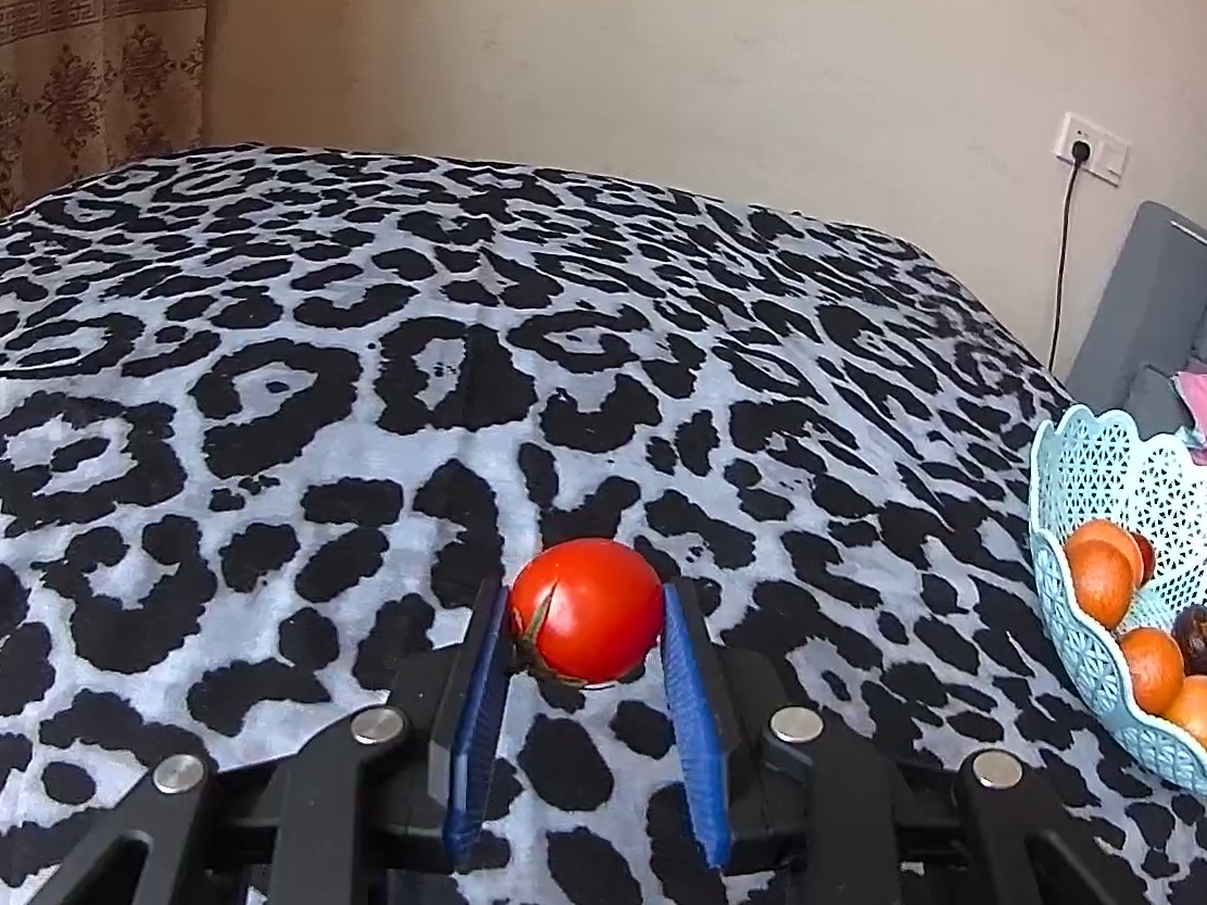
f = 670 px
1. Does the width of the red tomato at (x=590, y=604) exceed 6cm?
nope
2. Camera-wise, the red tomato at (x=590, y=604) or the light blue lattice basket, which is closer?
red tomato
